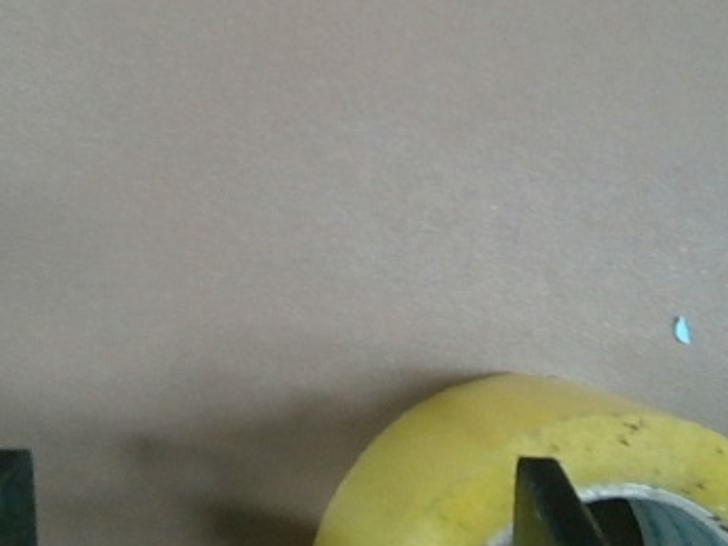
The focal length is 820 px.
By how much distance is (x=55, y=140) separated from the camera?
0.190m

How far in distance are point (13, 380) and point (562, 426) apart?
0.124 metres

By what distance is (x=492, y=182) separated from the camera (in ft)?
0.707

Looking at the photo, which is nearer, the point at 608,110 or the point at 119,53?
the point at 119,53

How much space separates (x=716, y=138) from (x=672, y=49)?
2.8 cm

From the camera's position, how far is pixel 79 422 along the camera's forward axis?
0.640 feet

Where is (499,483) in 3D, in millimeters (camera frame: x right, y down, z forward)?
(26, 41, 168)

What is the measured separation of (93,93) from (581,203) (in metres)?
0.129

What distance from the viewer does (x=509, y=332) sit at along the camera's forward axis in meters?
0.218

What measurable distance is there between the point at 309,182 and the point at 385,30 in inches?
1.74

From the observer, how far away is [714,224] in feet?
0.756

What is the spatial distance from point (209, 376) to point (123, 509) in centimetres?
3.7

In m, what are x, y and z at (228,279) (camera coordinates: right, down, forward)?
(-0.033, 0.001, 0.201)

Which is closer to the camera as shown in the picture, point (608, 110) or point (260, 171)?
point (260, 171)

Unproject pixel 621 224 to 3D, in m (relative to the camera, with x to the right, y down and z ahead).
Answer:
(0.069, -0.014, 0.224)

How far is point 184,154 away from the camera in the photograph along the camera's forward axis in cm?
19.7

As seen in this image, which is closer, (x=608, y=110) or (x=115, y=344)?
(x=115, y=344)

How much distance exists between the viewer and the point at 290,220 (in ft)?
0.669

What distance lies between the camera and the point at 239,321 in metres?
0.203

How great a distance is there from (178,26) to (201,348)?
8.0cm

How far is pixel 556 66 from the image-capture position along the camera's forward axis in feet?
0.715
